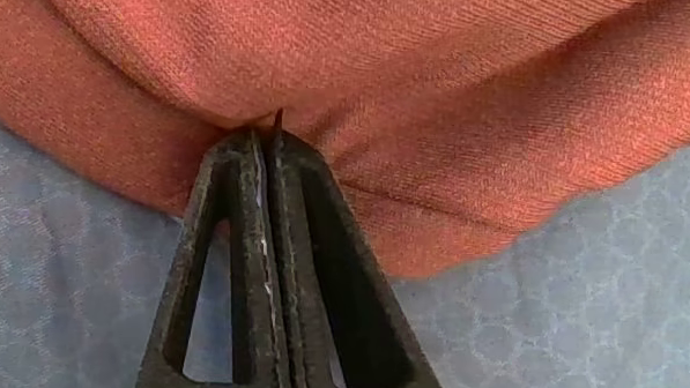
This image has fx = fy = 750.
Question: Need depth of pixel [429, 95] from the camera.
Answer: I'd say 136 mm.

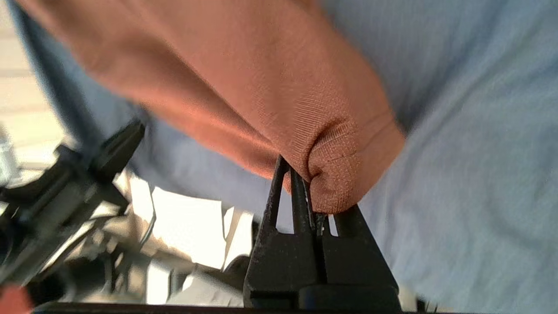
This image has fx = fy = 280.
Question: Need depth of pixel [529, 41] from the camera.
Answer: I'd say 132 mm.

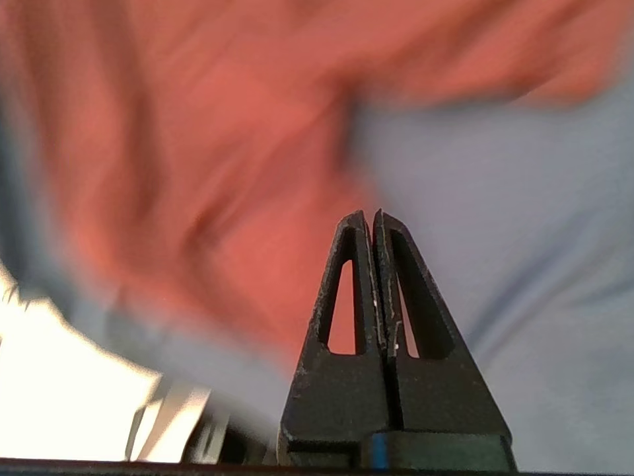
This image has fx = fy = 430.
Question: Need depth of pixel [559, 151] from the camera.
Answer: I'd say 239 mm.

